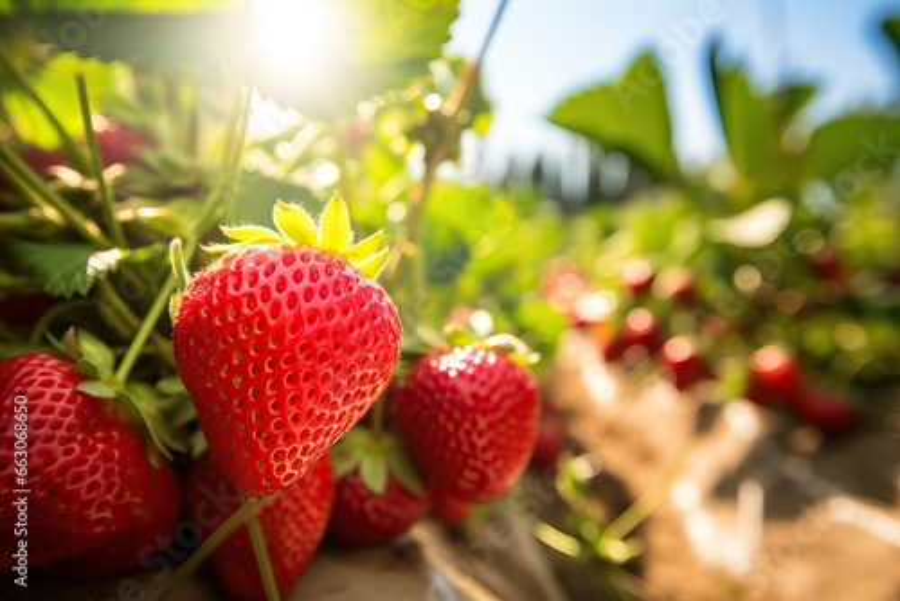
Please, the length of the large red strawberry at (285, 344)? Approx. 52 mm.
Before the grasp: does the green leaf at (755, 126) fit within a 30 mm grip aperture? No.
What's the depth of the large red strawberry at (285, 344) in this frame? Approx. 177 mm.
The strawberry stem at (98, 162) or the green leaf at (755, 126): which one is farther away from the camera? The green leaf.
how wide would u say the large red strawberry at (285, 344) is Approx. 37 mm.
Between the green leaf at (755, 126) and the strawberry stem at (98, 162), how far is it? Approx. 386 mm.
